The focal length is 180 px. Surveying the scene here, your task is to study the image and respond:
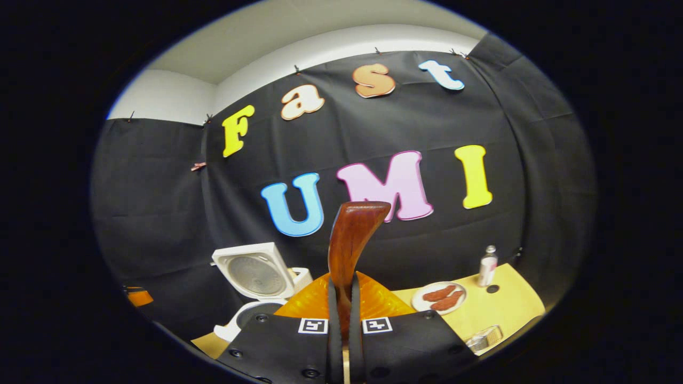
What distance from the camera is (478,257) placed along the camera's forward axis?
562mm

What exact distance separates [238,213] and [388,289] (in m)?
0.88

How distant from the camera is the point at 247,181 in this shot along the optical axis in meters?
0.80

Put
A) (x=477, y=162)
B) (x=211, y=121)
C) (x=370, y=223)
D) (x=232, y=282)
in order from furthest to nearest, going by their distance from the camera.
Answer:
(x=211, y=121) > (x=477, y=162) > (x=232, y=282) > (x=370, y=223)

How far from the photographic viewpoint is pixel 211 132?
0.76 meters

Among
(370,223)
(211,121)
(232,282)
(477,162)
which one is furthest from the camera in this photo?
(211,121)

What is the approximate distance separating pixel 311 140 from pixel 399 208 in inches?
20.46

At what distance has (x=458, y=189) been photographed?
59.4 cm

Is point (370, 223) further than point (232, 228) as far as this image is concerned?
No

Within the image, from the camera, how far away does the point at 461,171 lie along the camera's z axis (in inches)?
23.09

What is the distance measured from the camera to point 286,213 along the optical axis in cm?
78.6

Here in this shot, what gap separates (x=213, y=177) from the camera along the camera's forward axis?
762mm

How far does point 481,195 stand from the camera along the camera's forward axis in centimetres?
56.4

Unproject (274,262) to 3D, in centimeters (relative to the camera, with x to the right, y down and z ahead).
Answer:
(-19.3, 21.5, 42.0)

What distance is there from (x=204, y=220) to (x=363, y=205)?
41.92 inches

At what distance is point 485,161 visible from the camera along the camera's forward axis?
1.801ft

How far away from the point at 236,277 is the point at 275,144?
2.301 ft

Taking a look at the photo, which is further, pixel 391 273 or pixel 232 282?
pixel 391 273

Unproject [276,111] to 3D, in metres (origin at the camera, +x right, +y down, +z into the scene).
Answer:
(-0.363, -0.523, 0.785)

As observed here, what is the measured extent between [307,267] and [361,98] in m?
0.98

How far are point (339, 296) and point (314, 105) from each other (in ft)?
2.87

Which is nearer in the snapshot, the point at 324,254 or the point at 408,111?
the point at 408,111

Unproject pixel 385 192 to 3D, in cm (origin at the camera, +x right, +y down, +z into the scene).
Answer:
(17.4, -1.4, 67.7)
